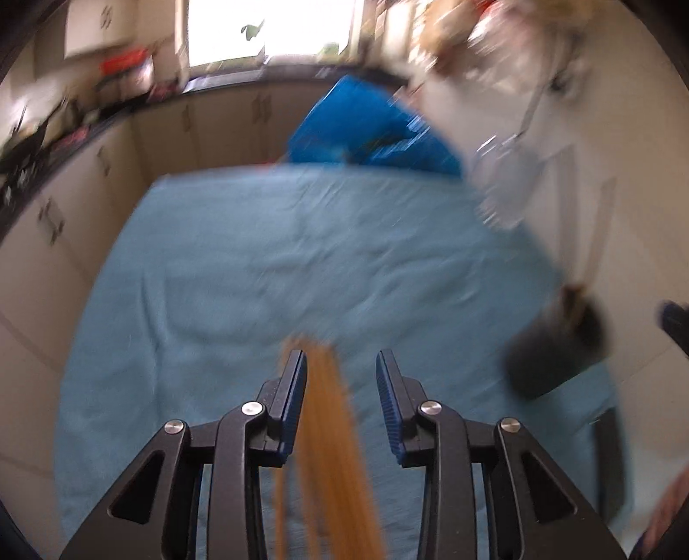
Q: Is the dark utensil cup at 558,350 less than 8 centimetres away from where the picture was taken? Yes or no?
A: No
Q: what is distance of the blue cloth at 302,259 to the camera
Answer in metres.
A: 0.292 metres
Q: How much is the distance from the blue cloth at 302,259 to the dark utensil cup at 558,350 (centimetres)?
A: 26.8 centimetres
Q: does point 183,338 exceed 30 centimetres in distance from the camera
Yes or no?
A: No
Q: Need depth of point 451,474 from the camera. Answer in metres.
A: 0.049 metres
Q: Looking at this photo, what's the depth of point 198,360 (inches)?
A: 7.9 inches
